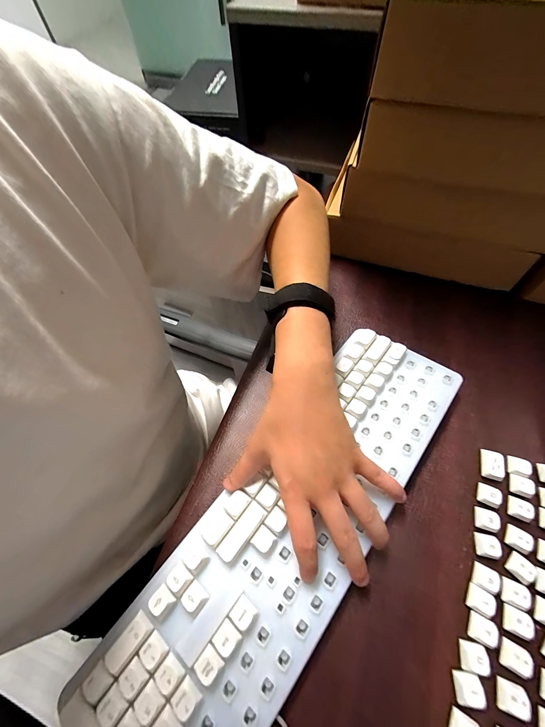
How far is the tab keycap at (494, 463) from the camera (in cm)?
27.9
